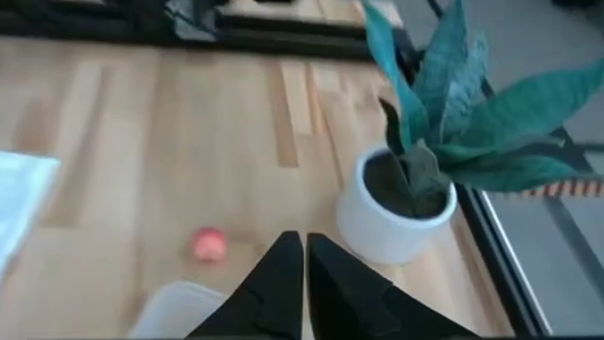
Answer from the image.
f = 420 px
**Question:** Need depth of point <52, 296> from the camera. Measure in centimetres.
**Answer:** 33.3 centimetres

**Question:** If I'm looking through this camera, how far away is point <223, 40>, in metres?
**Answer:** 0.582 metres

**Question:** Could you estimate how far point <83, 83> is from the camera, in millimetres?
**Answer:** 494 millimetres

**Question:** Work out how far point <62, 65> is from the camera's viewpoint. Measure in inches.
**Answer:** 19.9 inches

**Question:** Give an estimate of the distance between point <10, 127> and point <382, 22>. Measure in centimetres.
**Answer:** 39.4 centimetres

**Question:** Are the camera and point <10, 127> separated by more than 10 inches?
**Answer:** yes

